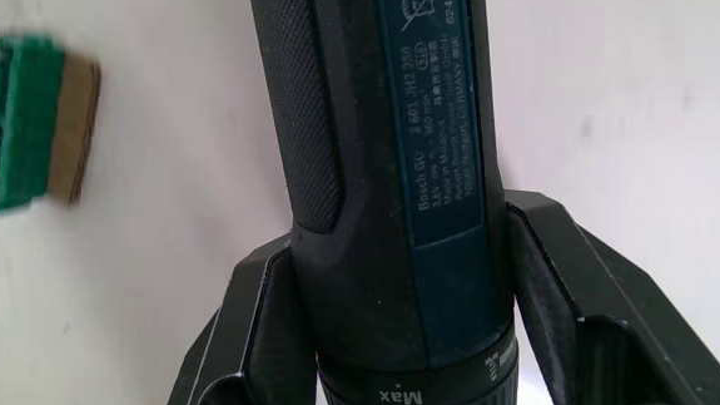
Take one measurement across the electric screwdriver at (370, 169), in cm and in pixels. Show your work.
Physical span: about 3.1 cm
Opposite edges: (286, 178), (496, 158)
Span in pixels = sqrt((496 - 286)^2 + (178 - 158)^2) = 211 px
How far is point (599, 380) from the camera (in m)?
0.06
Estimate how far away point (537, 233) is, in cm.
7.3
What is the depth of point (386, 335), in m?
0.07
